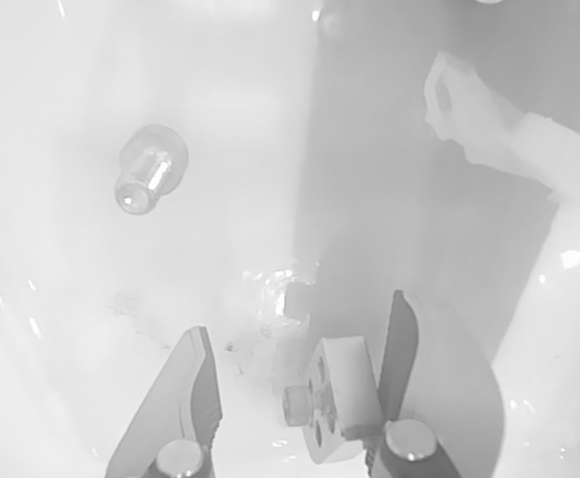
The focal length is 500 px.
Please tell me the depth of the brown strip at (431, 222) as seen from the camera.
Approx. 124 millimetres.
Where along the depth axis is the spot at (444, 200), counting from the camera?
Approx. 121 millimetres.
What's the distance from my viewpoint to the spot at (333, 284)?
Approx. 131 millimetres.
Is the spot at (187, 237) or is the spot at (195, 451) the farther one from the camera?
The spot at (187, 237).
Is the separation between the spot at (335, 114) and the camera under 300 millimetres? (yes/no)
Yes.
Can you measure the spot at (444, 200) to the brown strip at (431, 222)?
Approx. 6 millimetres.
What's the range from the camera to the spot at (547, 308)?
Approx. 139 millimetres.
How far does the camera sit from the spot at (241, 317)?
Approx. 134 millimetres.
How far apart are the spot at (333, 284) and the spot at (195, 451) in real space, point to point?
Approx. 61 millimetres.
